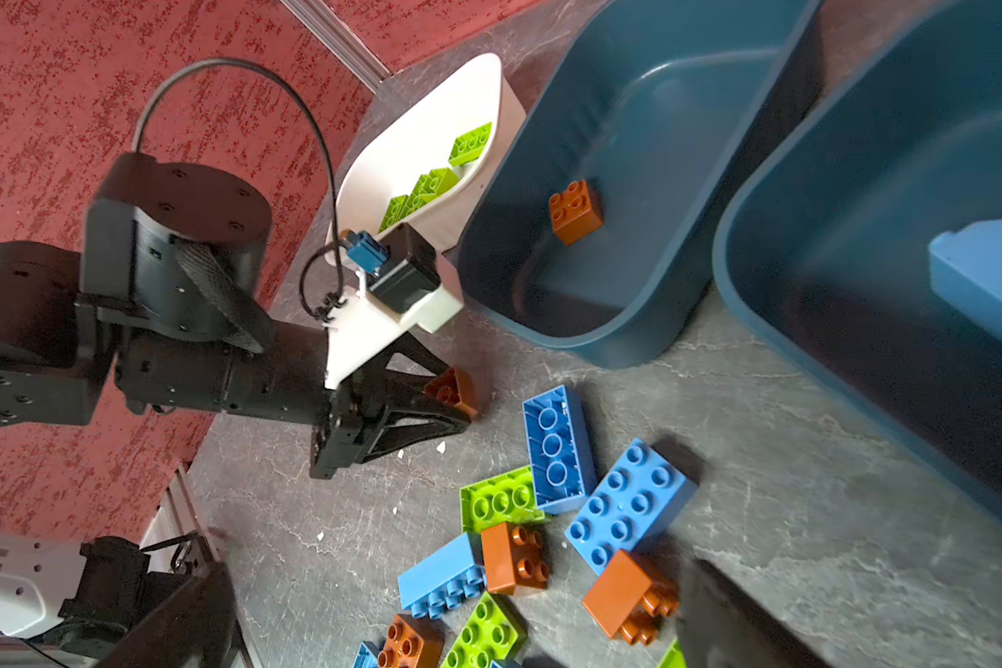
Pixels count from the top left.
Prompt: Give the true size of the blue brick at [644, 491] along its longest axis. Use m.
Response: A ruler laid along the blue brick at [644, 491] would read about 0.062 metres.

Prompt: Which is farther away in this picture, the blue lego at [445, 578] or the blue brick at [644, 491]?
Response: Of the blue lego at [445, 578] and the blue brick at [644, 491], the more distant from the viewpoint is the blue lego.

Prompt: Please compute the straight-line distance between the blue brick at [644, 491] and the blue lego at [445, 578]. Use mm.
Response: Measured point to point, the blue brick at [644, 491] and the blue lego at [445, 578] are 127 millimetres apart.

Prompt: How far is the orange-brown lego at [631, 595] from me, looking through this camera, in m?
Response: Along the camera's viewing axis, the orange-brown lego at [631, 595] is 0.204 metres out.

